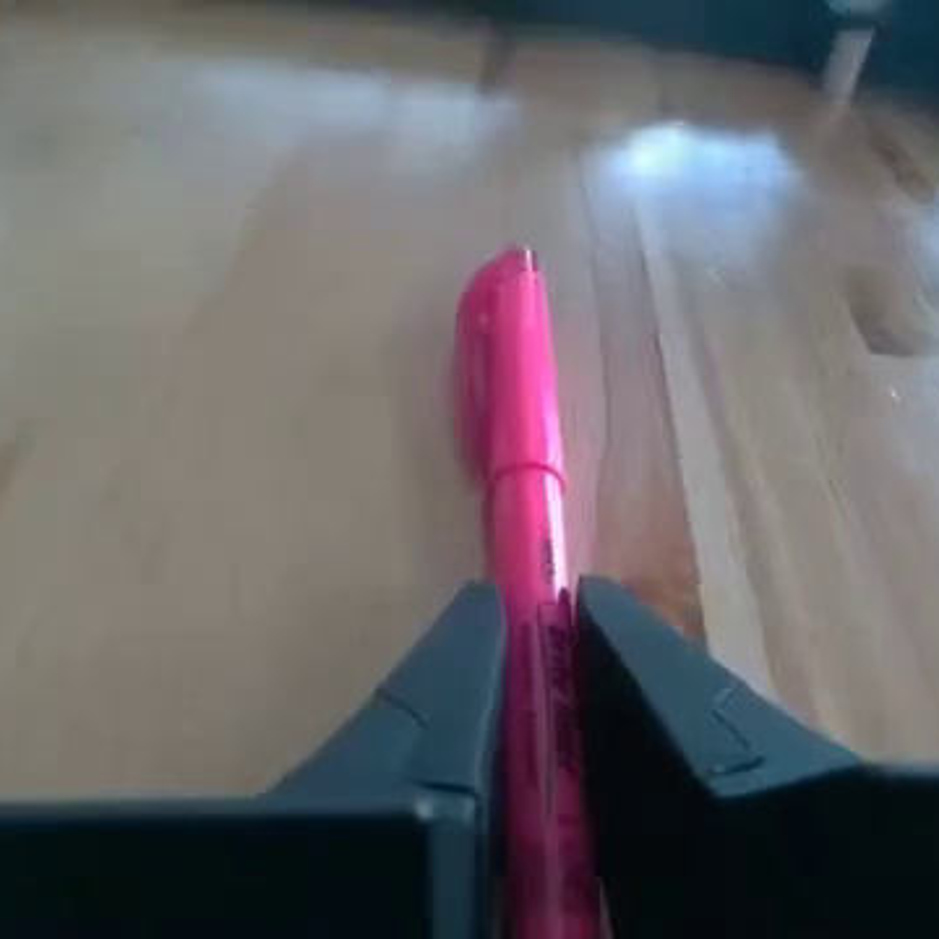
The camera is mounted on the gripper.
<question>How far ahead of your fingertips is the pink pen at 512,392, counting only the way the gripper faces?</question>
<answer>The pink pen at 512,392: 0.4 inches.</answer>
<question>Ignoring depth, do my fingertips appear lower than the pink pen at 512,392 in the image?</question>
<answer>Yes.</answer>
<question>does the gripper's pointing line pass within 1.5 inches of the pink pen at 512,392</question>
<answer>yes</answer>
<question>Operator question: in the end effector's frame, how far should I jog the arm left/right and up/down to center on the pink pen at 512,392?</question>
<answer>Move 0.1 inches to the left and 1.1 inches up.</answer>
